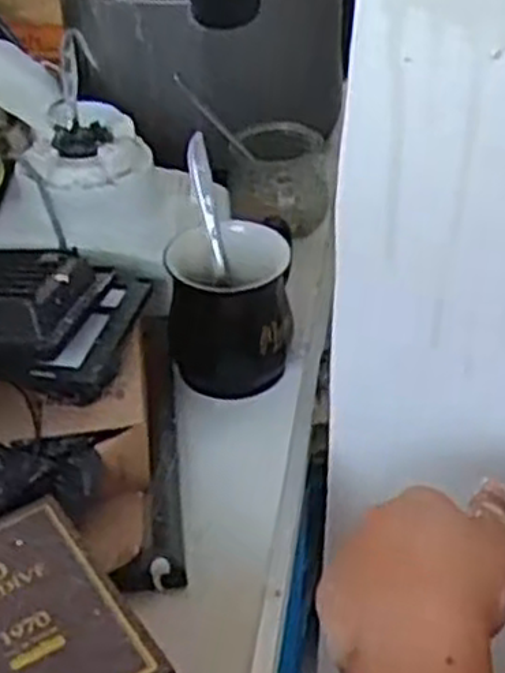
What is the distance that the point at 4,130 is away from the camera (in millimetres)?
772

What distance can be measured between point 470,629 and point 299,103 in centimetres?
53.7

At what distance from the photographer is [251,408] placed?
0.65 metres

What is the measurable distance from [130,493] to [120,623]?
0.512 feet

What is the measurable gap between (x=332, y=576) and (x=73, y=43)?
573 millimetres

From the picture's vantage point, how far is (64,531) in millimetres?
447

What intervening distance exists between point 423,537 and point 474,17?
0.801 feet

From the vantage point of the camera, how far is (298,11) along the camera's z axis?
0.74m

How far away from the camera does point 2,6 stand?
0.97m

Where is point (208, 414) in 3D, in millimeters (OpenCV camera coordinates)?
(-30, 52, 641)

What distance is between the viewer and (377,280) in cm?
57.9

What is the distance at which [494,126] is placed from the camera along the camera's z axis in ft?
1.61

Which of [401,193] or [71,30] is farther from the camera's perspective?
[71,30]

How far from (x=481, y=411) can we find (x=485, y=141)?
7.31 inches

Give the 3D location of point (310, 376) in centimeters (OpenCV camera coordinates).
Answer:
(4.1, 2.8, 67.9)

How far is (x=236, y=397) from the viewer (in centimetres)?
64.5

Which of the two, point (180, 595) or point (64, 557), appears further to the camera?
point (180, 595)

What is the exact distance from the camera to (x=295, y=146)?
81.7 centimetres

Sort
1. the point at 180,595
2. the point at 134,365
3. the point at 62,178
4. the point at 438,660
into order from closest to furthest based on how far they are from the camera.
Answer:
the point at 438,660 < the point at 180,595 < the point at 134,365 < the point at 62,178

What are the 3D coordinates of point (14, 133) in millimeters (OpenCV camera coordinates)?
(-197, -168, 770)

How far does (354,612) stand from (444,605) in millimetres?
40

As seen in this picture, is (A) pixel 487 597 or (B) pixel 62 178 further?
(B) pixel 62 178

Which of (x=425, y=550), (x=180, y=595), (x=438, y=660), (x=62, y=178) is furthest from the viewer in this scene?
(x=62, y=178)
